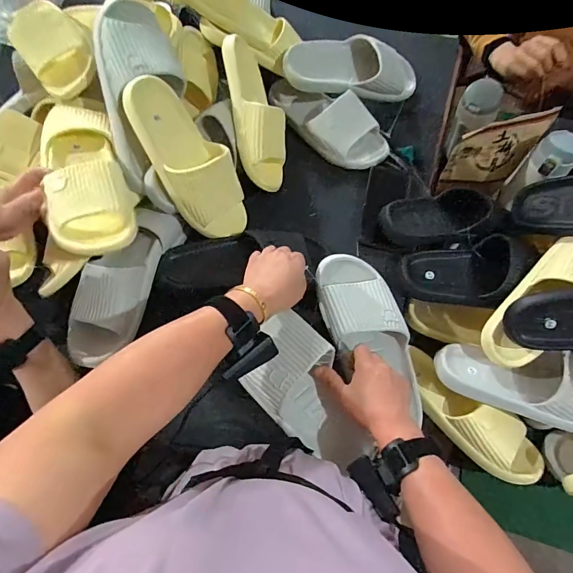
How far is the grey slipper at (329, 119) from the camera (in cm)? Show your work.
Edges: (285, 79), (366, 169)
Real size across the view ≈ 23.0 cm
Size in pixels = √((366 − 285)² + (169 − 79)²) = 121 px
Focal length ≈ 390 px
Depth = focal length × real size / size in pixels = 390 × 23.0 / 121 = 74.1 cm
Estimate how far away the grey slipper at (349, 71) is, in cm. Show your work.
Edges: (282, 60), (416, 77)
Real size across the view ≈ 25.7 cm
Size in pixels = √((416 − 282)² + (77 − 60)²) = 135 px
Depth = focal length × real size / size in pixels = 390 × 25.7 / 135 = 74.2 cm
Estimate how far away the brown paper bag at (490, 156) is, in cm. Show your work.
Edges: (437, 192), (559, 108)
Real size across the view ≈ 25.1 cm
Size in pixels = √((559 − 437)² + (192 − 108)²) = 148 px
Depth = focal length × real size / size in pixels = 390 × 25.1 / 148 = 66.1 cm
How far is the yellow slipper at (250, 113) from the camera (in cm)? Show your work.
Edges: (243, 39), (268, 192)
Real size across the view ≈ 26.9 cm
Size in pixels = √((268 − 243)² + (192 − 39)²) = 155 px
Depth = focal length × real size / size in pixels = 390 × 26.9 / 155 = 67.7 cm
